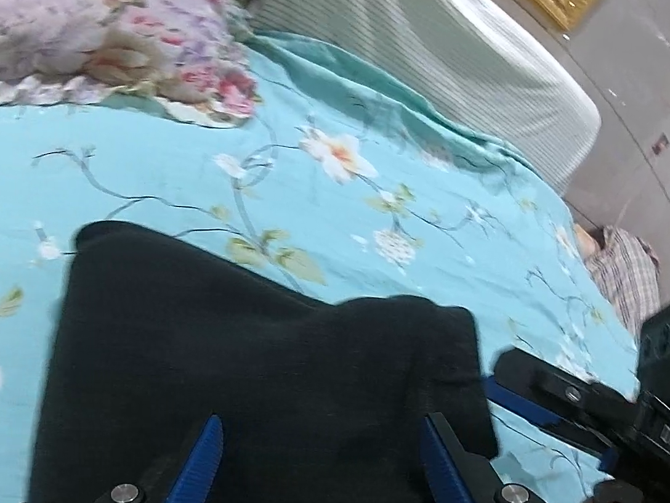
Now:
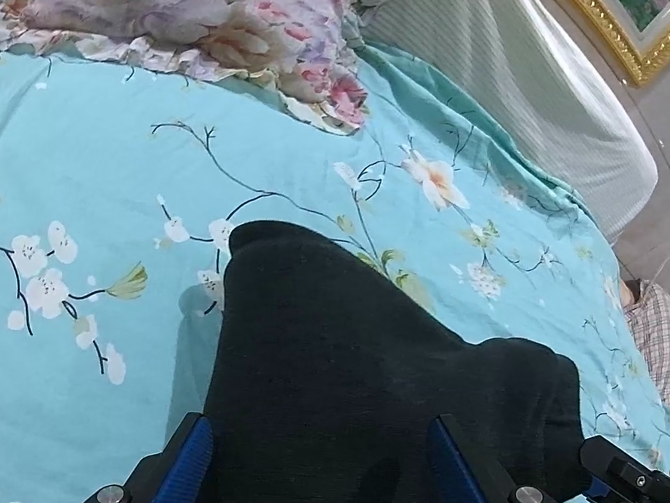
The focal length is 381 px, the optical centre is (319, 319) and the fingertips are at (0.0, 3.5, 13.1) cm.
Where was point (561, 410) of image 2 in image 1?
[452, 368]
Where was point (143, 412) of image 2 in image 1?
[18, 413]
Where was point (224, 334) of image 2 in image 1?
[61, 335]
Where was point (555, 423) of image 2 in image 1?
[447, 383]
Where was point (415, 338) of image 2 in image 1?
[247, 309]
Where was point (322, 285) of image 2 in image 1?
[144, 275]
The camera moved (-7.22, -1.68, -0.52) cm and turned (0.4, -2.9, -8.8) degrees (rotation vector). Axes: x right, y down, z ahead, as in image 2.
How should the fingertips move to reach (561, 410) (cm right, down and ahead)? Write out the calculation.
Match in image 1: (452, 368)
Lens distortion: too large to triangulate
Estimated depth ~ 19.2 cm
Right of the camera ~ 14.7 cm
Down from the camera ~ 5.5 cm
Offset = (right, down, depth) - fingertips = (14.7, 5.5, 19.2) - (0.0, 3.5, 13.1) = (14.7, 2.0, 6.1) cm
Between the fingers? no
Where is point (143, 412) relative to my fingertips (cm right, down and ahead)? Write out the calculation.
Match in image 1: (18, 413)
Lens distortion: too large to triangulate
Estimated depth ~ 15.8 cm
Right of the camera ~ -8.1 cm
Down from the camera ~ 4.3 cm
Offset = (right, down, depth) - fingertips = (-8.1, 4.3, 15.8) - (0.0, 3.5, 13.1) = (-8.1, 0.8, 2.7) cm
Between the fingers? no
